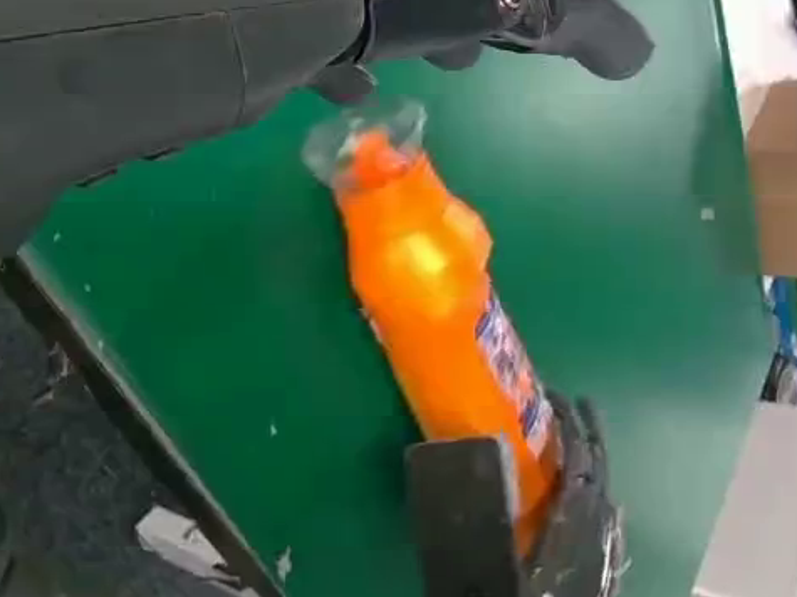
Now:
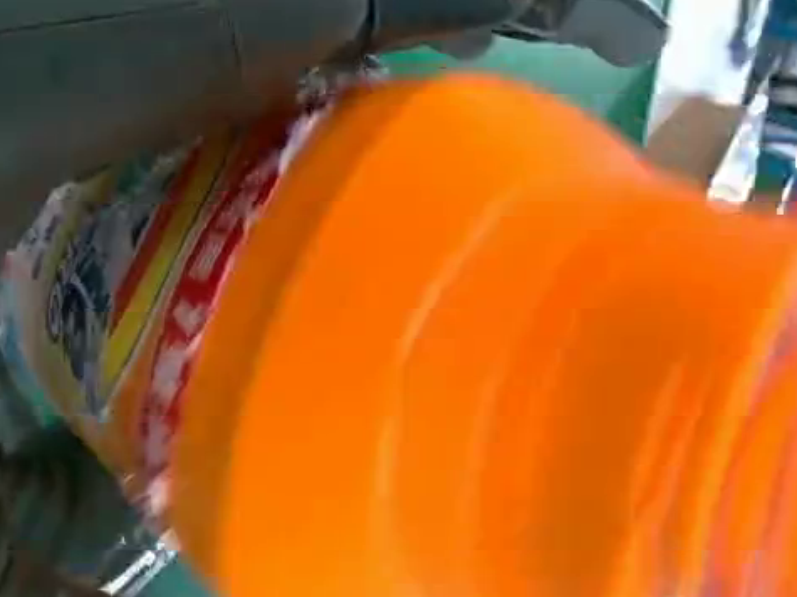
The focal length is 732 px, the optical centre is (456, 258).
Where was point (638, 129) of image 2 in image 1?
[734, 131]
